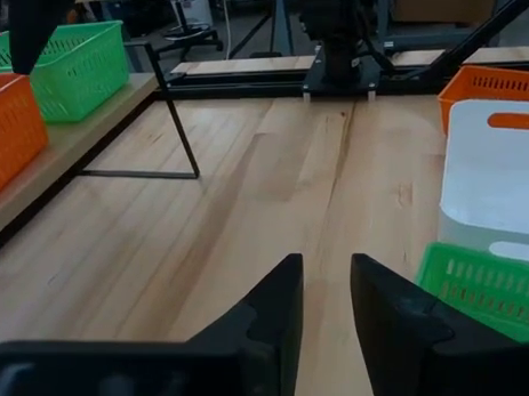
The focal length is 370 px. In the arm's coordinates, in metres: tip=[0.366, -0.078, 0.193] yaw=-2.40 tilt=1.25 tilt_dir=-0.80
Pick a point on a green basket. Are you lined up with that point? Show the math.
Green basket: pixel (80, 73)
Where the gripper would land if it went straight down: below the image
Gap right in the image ≈ -0.204 m
Gap up in the image ≈ 0.254 m
Image right, in the arm's axes = (cos(yaw), sin(yaw)) = (cos(-2.40), sin(-2.40)) = (-0.737, -0.675)
Image up, in the arm's axes = (-sin(yaw), cos(yaw)) = (0.675, -0.737)
Move = gap right × image right + gap up × image up = -0.204 × (-0.737, -0.675) + 0.254 × (0.675, -0.737) = (0.322, -0.049) m
Target = tip + move = (0.366, -0.078) + (0.322, -0.049) = (0.688, -0.127) m
Length of the move = √(0.322² + (-0.049)²) = 0.326 m
Lined up (within 0.02 m)? 0.326 ≥ 0.02, so no
